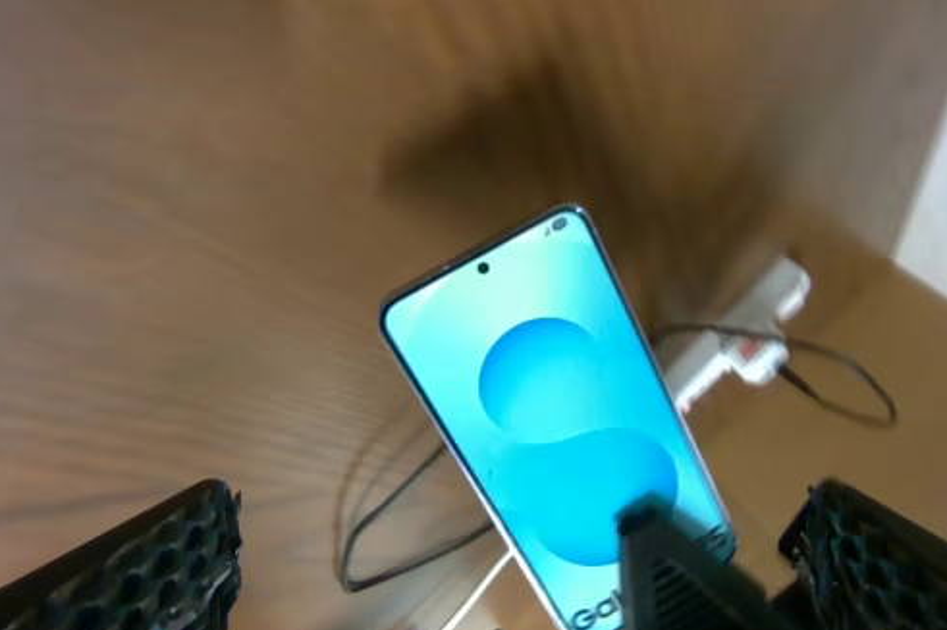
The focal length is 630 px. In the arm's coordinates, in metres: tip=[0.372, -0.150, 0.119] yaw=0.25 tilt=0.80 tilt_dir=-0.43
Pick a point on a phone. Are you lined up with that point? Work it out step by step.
Phone: at (510, 328)
Going straight down, the gripper lands at: (198, 108)
Gap right in the picture ≈ 0.044 m
Gap up in the picture ≈ -0.056 m
Picture right, in the arm's axes = (cos(yaw), sin(yaw)) = (cos(0.25), sin(0.25)) = (0.969, 0.247)
Picture up, in the arm's axes = (-sin(yaw), cos(yaw)) = (-0.247, 0.969)
Move = gap right * picture right + gap up * picture up = 0.044 * (0.969, 0.247) + (-0.056) * (-0.247, 0.969) = (0.056, -0.043) m
New position = tip + move = (0.372, -0.150) + (0.056, -0.043) = (0.428, -0.193) m
Length of the move = sqrt(0.056^2 + (-0.043)^2) = 0.071 m
Lined up (within 0.02 m)? 0.071 >= 0.02, so no
